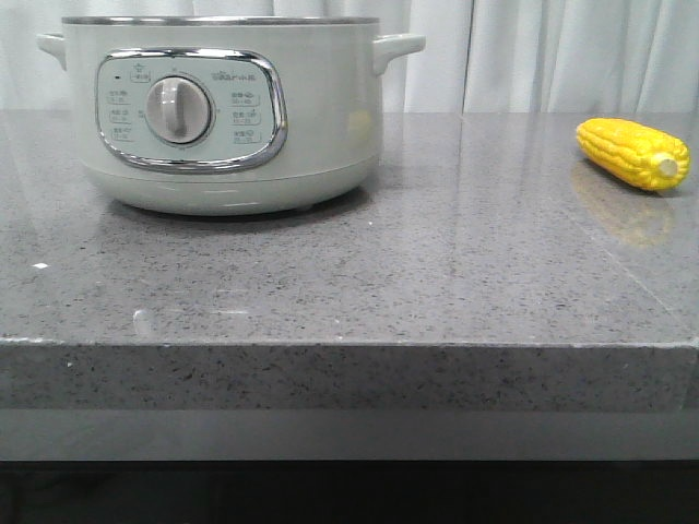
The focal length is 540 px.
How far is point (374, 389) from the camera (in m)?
0.260
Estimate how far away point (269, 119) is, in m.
0.336
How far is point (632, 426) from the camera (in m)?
0.294
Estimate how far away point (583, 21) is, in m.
0.775
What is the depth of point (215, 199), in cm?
35.4
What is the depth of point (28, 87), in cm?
82.8
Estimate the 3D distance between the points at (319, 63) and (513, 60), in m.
0.570
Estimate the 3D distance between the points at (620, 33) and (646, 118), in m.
0.134
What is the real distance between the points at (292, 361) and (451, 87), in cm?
66.7
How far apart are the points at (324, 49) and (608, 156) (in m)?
0.269
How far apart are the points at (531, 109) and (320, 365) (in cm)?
72.1
